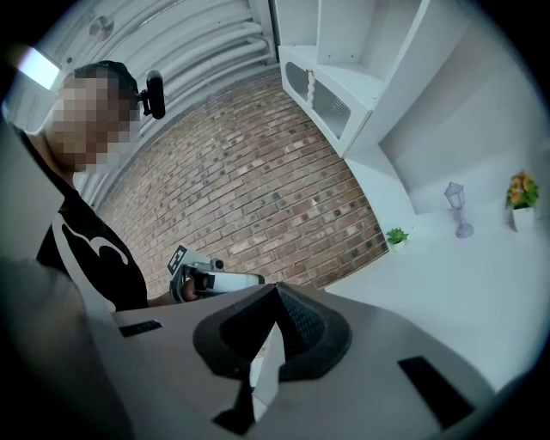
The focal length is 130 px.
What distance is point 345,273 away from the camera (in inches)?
24.39

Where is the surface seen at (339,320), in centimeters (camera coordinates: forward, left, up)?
(5.1, -3.1, -5.0)

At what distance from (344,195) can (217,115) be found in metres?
1.10

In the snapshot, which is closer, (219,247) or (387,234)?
(387,234)

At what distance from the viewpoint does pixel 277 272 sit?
659 mm

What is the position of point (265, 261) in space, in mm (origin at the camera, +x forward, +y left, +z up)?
(672, 61, -226)

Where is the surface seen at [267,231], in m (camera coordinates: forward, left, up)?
(0.686, 0.047, -0.065)

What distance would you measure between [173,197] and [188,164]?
0.26m

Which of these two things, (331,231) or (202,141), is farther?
(202,141)

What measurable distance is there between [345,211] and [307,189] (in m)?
0.24

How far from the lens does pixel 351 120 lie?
354 mm

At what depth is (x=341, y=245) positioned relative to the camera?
0.64m

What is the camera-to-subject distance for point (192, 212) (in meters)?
0.75

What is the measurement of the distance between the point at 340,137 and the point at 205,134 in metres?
0.92

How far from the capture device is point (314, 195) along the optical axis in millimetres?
679

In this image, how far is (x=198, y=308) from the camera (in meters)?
0.06

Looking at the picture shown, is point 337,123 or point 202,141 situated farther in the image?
point 202,141

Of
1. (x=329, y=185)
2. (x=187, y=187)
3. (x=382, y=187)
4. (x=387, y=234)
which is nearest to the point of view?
(x=387, y=234)

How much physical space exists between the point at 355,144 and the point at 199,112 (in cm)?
126.0

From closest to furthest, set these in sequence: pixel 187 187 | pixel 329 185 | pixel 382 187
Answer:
pixel 382 187, pixel 329 185, pixel 187 187

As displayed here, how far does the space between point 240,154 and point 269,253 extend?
2.065ft

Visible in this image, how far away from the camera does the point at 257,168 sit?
72.9 centimetres

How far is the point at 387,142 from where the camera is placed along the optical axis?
1.582 ft
